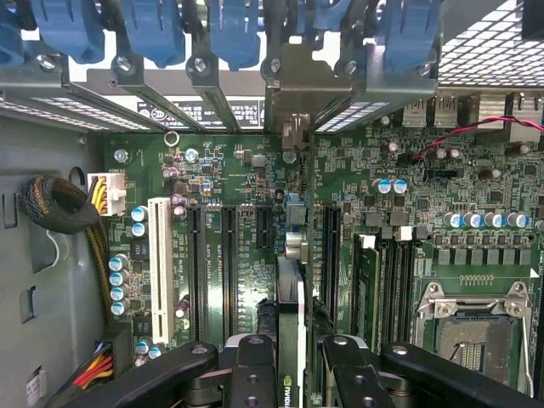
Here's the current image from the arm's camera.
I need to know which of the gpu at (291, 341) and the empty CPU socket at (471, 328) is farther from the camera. the empty CPU socket
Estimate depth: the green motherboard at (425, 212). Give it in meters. 0.206 m
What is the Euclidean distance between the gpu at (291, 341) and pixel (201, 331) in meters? 0.098 m
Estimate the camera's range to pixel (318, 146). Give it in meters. 0.200 m
